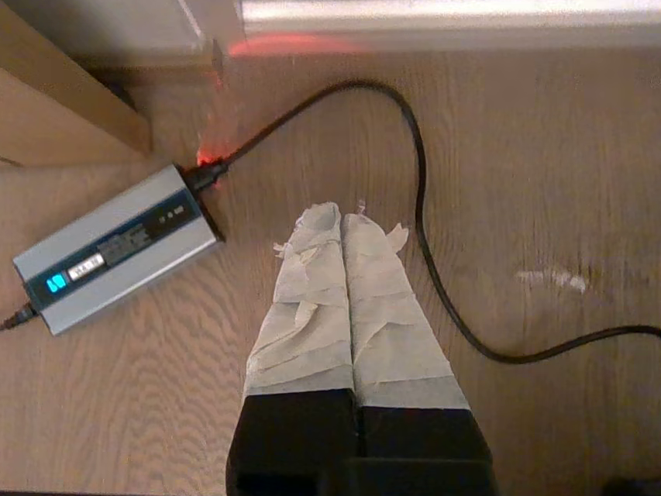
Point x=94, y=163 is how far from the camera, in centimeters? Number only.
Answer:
60.2
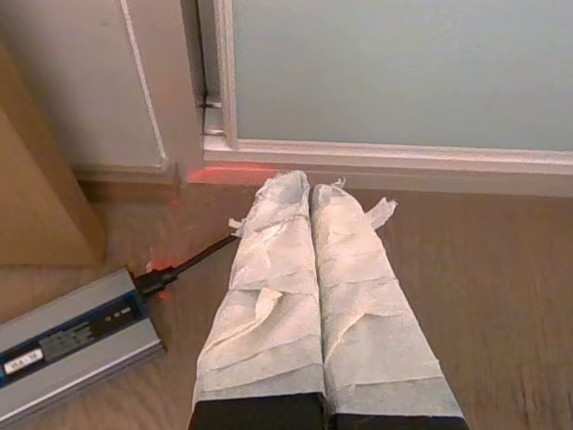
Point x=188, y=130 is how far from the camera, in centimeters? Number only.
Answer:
70.6
